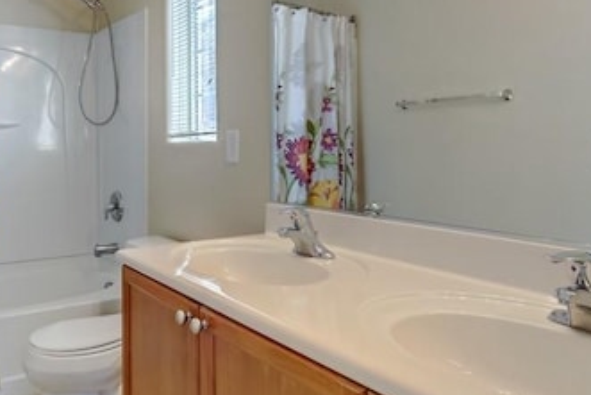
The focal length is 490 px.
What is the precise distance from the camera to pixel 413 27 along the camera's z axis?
130cm

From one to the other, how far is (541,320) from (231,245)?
0.82m

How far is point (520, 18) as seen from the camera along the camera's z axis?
3.61 feet

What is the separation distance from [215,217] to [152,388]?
2.60 ft

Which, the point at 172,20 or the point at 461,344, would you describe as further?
the point at 172,20

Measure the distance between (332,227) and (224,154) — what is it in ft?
1.97

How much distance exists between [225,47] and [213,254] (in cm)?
85

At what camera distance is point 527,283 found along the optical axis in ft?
3.55

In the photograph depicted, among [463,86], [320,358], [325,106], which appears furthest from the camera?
[325,106]

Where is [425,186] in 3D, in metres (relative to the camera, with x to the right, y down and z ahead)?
(0.31, -0.03, 1.29)

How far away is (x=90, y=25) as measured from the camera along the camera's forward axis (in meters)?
2.82

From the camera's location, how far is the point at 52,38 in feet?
8.85

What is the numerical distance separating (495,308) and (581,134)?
1.22 feet

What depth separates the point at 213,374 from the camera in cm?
105

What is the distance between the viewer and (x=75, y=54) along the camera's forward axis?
9.16 feet

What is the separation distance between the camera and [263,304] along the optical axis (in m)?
0.95

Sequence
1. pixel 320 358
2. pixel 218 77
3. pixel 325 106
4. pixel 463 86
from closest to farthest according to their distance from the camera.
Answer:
pixel 320 358 → pixel 463 86 → pixel 325 106 → pixel 218 77

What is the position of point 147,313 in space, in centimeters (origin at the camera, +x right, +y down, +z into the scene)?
(-40, 30, 128)

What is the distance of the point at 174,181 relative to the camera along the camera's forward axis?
220 cm

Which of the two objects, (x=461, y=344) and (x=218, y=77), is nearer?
(x=461, y=344)

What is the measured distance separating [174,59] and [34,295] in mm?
1553

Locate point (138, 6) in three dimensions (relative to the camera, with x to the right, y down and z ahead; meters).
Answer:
(-0.83, -1.01, 2.42)

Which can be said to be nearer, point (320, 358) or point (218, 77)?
point (320, 358)
